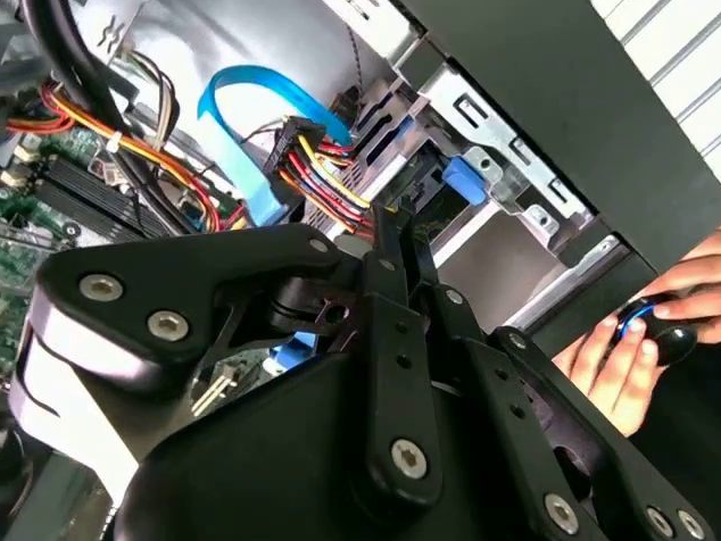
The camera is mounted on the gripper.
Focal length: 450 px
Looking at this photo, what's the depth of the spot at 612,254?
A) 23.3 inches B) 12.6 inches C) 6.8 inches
C

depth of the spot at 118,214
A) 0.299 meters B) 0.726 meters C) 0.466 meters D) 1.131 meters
A

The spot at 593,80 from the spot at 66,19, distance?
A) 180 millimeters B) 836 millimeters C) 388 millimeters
A

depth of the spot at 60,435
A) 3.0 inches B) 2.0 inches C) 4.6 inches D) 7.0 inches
A

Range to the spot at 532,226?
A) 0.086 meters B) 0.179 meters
B

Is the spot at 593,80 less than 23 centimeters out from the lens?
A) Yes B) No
A

